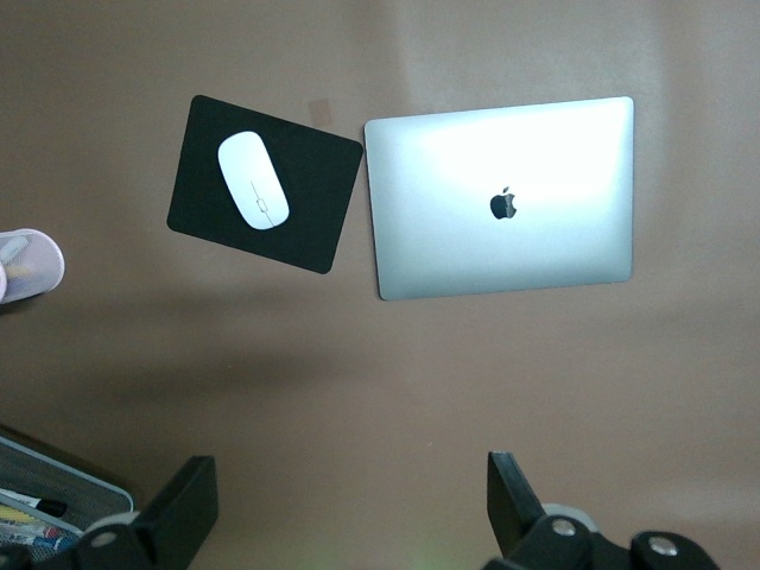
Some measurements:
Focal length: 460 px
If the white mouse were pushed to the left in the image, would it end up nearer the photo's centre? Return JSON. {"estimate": "no"}
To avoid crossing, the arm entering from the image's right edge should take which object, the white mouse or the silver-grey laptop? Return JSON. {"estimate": "the silver-grey laptop"}
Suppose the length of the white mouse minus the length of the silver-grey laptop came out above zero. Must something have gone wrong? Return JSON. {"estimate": "yes"}
